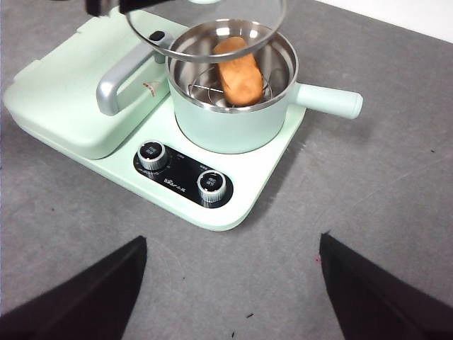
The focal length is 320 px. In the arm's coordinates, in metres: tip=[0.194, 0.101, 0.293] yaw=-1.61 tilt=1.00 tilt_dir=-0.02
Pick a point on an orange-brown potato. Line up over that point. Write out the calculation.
Orange-brown potato: pixel (238, 71)
Going straight down, the gripper lands: below the image
Gap right in the image ≈ 0.003 m
Gap up in the image ≈ 0.260 m
Image right, in the arm's axes = (cos(yaw), sin(yaw)) = (cos(-1.61), sin(-1.61)) = (-0.039, -0.999)
Image up, in the arm's axes = (-sin(yaw), cos(yaw)) = (0.999, -0.039)
Move = gap right * image right + gap up * image up = 0.003 * (-0.039, -0.999) + 0.260 * (0.999, -0.039) = (0.260, -0.013) m
Target = tip + move = (0.194, 0.101) + (0.260, -0.013) = (0.454, 0.088) m
Distance to move = sqrt(0.260^2 + (-0.013)^2) = 0.260 m
Lined up to begin with (within 0.02 m)? 0.260 >= 0.02, so no
